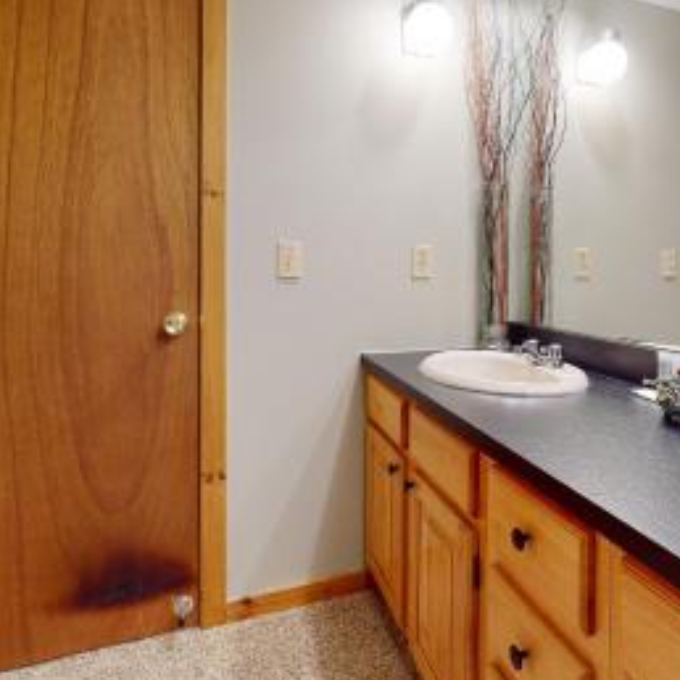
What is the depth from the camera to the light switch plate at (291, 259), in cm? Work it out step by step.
Opposite edges: (289, 239), (289, 280)
True span across the view ≈ 13.2 cm
Span in the image = 280 - 239 = 41 px
Focal length ≈ 540 px
Distance from the camera = focal length × true span / span in the image = 540 × 13.2 / 41 = 173.9 cm
